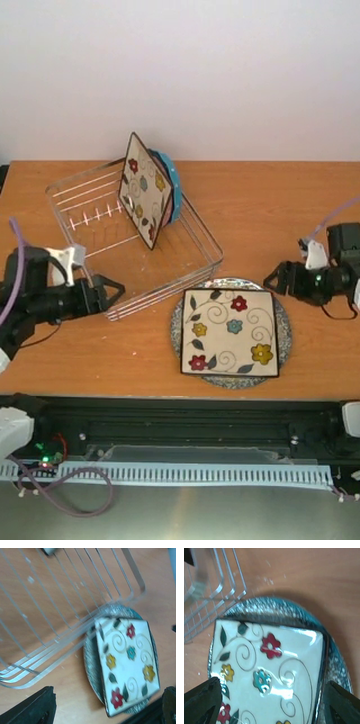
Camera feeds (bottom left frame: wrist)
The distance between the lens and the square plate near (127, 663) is 37.7 cm.
